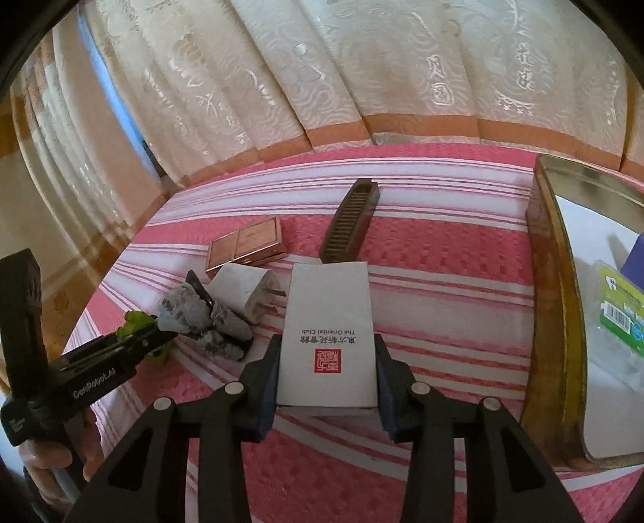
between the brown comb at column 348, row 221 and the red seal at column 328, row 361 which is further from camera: the brown comb
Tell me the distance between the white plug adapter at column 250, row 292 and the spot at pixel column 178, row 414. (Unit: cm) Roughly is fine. 10 centimetres
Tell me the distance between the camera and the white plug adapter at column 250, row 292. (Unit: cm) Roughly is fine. 16 centimetres
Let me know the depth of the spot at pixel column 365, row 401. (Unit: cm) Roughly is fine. 9 centimetres
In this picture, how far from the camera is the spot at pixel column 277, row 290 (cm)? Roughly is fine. 17 centimetres
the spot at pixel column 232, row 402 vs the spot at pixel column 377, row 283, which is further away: the spot at pixel column 377, row 283
